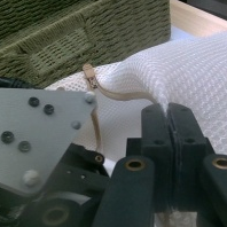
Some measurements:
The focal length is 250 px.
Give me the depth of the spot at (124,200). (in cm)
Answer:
5.9 cm.
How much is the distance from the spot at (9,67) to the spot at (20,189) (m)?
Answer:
Straight line: 0.223 m.
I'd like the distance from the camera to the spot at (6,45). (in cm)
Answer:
Estimated at 52.2 cm.
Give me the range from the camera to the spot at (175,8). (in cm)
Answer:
Looks like 53.2 cm.
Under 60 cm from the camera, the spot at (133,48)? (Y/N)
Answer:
Y
